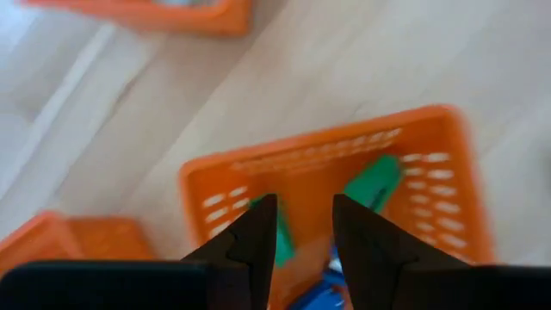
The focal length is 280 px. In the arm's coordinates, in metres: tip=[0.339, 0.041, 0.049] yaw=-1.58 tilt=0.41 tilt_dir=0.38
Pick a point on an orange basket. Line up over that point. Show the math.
Orange basket: pixel (301, 167)
Where the gripper would land: (310, 192)
Offset right in the image: about -0.005 m
Offset up in the image: about 0.014 m
Image right, in the arm's axes = (cos(yaw), sin(yaw)) = (cos(-1.58), sin(-1.58)) = (-0.009, -1.000)
Image up, in the arm's axes = (-sin(yaw), cos(yaw)) = (1.000, -0.009)
Move = offset right * image right + offset up * image up = -0.005 * (-0.009, -1.000) + 0.014 * (1.000, -0.009) = (0.014, 0.005) m
Target = tip + move = (0.339, 0.041) + (0.014, 0.005) = (0.353, 0.046) m
Distance to move = sqrt(0.014^2 + 0.005^2) = 0.015 m
Already lined up (within 0.02 m)? 0.015 < 0.02, so yes
